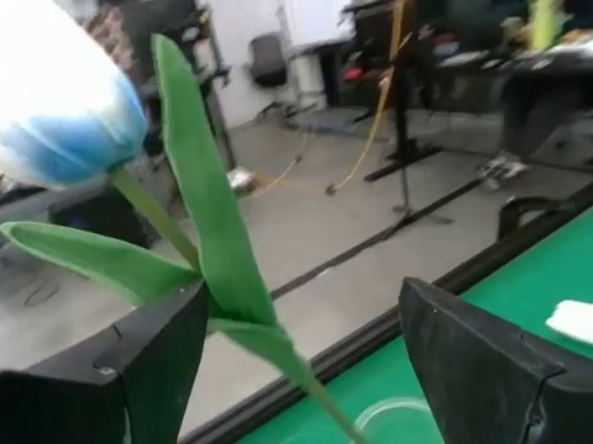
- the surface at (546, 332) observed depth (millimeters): 383
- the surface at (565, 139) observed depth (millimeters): 2704
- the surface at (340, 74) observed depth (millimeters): 4671
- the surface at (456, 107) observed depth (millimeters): 3774
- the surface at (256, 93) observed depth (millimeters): 5279
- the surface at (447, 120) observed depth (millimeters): 3770
